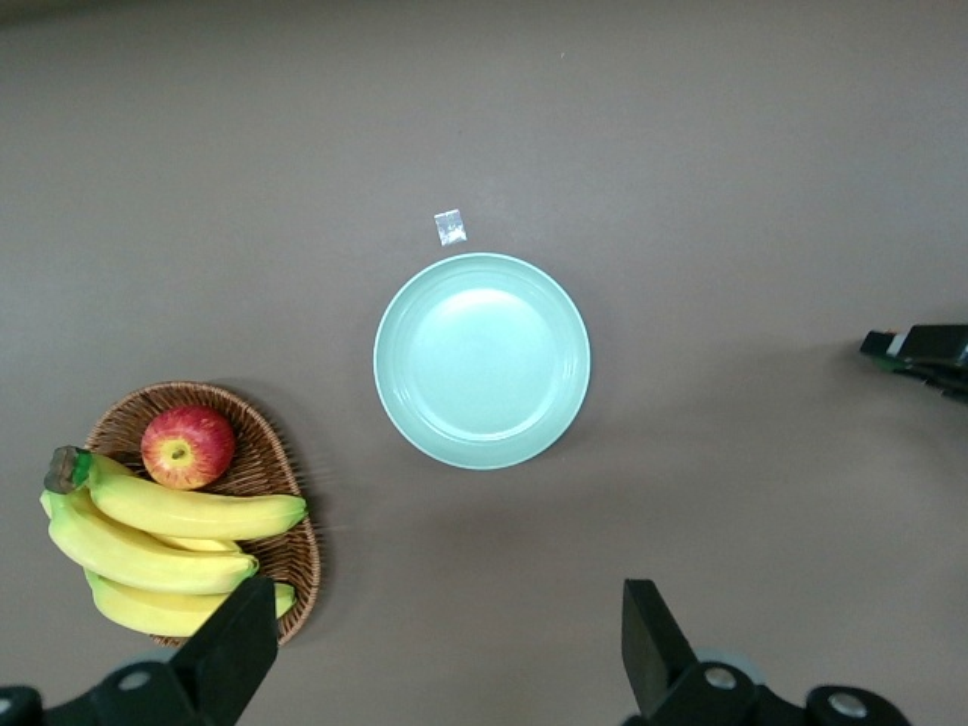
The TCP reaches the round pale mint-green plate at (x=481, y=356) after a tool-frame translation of 0.3 cm right, 4.1 cm up and 38.8 cm forward.
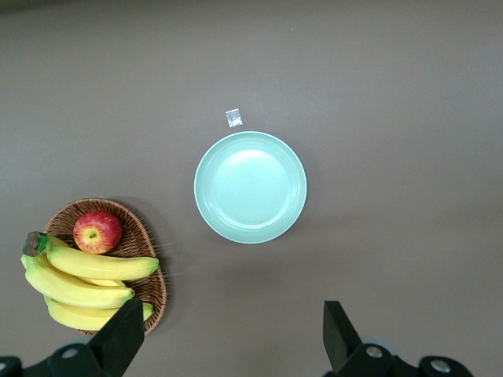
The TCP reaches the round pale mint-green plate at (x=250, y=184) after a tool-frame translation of 0.3 cm right, 4.1 cm up and 38.8 cm forward.
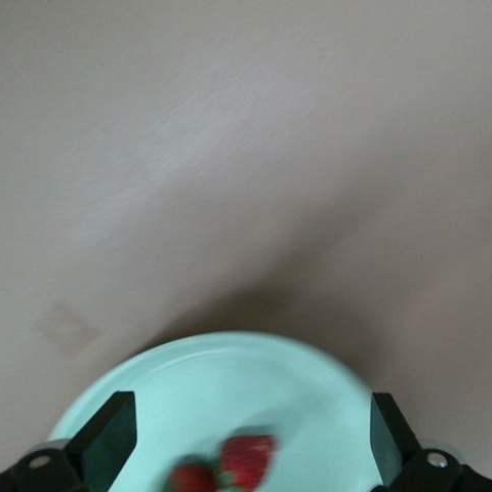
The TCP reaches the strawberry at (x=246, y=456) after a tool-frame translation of 0.8 cm left, 5.5 cm down and 4.8 cm forward.
